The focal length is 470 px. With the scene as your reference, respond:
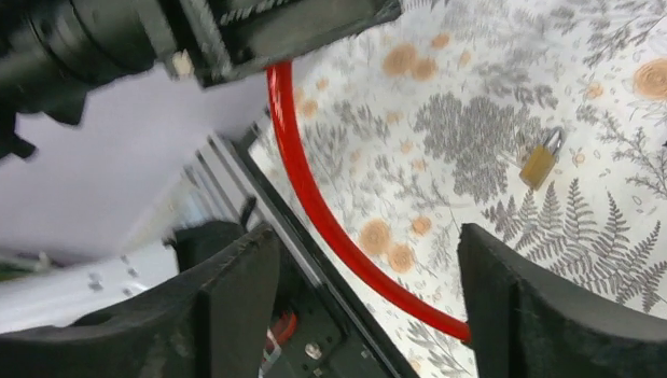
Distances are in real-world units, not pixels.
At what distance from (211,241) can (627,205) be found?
36.2 centimetres

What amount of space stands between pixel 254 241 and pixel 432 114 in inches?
16.15

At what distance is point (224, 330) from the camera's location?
0.327 ft

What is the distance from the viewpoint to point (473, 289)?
126mm

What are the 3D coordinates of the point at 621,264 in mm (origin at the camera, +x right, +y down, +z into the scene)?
(226, 59, 349)

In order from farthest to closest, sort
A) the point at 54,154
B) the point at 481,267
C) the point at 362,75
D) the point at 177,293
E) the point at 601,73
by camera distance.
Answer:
the point at 54,154 > the point at 362,75 > the point at 601,73 > the point at 481,267 > the point at 177,293

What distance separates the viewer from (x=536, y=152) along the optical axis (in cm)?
37.9

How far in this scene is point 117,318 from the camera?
0.260 ft

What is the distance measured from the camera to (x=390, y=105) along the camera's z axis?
54.4 cm

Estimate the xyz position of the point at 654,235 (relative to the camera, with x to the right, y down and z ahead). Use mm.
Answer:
(249, 36, 341)

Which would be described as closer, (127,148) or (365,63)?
(365,63)

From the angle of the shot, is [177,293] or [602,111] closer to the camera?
[177,293]

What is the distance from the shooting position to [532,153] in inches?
14.98

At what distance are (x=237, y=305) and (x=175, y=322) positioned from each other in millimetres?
32

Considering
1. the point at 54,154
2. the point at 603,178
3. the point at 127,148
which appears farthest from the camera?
the point at 127,148

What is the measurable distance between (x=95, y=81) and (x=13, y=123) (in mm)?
55

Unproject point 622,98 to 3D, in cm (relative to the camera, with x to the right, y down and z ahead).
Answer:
(25.4, -7.9, 38.7)

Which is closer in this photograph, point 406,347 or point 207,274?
point 207,274

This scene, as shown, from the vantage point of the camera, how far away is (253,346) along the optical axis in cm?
12.4

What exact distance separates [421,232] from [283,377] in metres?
0.215

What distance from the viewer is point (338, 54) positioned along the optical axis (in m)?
0.630

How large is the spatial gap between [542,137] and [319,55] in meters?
0.349

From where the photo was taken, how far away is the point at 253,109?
0.754 meters
